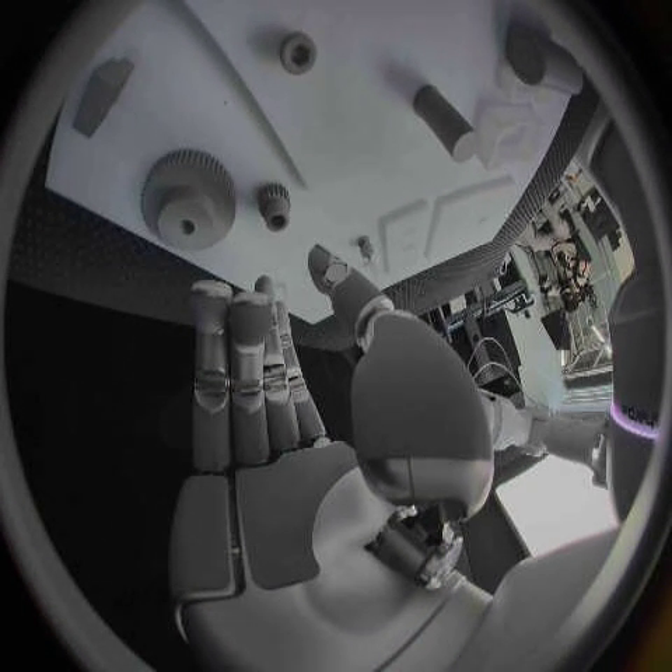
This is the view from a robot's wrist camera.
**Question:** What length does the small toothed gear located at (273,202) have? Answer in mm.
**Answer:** It measures roughly 27 mm.

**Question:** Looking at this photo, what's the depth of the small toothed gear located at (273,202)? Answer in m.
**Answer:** 0.103 m or so.

